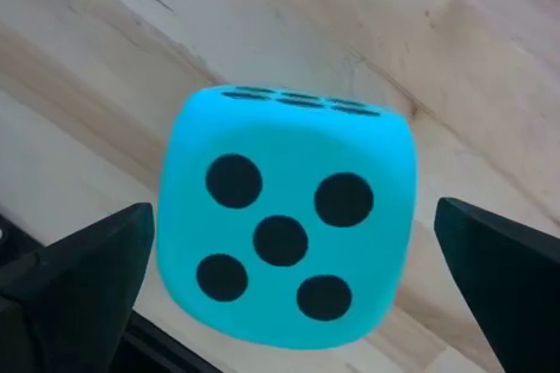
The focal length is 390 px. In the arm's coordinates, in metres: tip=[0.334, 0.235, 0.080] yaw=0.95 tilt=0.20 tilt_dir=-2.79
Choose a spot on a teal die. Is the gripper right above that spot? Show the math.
Teal die: at (286, 201)
Where the gripper would land: (307, 215)
Offset right in the image: about -0.007 m
Offset up in the image: about 0.004 m
Image right, in the arm's axes = (cos(yaw), sin(yaw)) = (cos(0.95), sin(0.95)) = (0.582, 0.813)
Image up, in the arm's axes = (-sin(yaw), cos(yaw)) = (-0.813, 0.582)
Move = offset right * image right + offset up * image up = -0.007 * (0.582, 0.813) + 0.004 * (-0.813, 0.582) = (-0.007, -0.003) m
Goal = tip + move = (0.334, 0.235) + (-0.007, -0.003) = (0.327, 0.232) m
Length of the move = sqrt((-0.007)^2 + (-0.003)^2) = 0.008 m
Lined up (within 0.02 m)? 0.008 < 0.02, so yes
